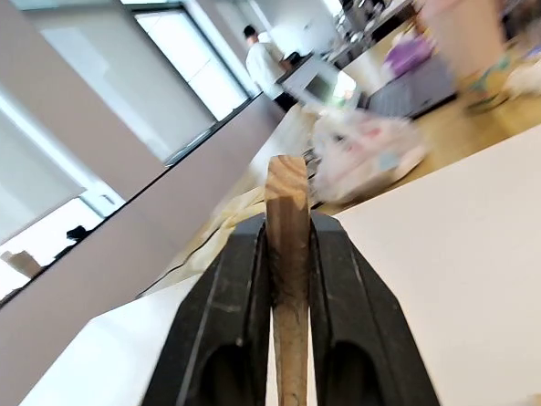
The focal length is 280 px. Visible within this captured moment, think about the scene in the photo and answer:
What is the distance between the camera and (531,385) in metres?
0.14

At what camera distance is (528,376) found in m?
0.15

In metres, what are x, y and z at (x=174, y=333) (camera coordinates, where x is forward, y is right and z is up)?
(0.057, -0.019, -0.027)

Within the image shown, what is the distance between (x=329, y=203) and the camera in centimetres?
48.2

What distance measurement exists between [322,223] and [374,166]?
1.168 ft

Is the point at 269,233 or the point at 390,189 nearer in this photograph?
the point at 269,233

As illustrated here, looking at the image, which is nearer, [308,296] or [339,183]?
[308,296]

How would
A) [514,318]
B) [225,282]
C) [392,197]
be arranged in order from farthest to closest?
[392,197] > [514,318] > [225,282]

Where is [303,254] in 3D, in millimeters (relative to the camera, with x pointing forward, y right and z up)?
(80, 10, -15)

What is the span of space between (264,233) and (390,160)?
1.203ft

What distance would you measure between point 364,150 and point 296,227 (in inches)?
14.94

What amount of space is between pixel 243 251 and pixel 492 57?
0.45m

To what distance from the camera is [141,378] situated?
1.428ft

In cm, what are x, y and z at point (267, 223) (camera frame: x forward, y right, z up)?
(7.9, -0.1, -0.6)

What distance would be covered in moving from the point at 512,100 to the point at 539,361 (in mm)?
364

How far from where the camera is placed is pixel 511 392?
0.15 meters

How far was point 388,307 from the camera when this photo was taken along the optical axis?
0.06 meters

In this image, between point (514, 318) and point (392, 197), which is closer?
point (514, 318)

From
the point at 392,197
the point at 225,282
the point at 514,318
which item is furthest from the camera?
the point at 392,197

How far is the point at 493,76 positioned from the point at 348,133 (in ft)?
0.66

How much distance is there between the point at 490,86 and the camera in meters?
0.37

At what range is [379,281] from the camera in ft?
0.20

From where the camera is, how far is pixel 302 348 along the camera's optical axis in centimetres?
9.5
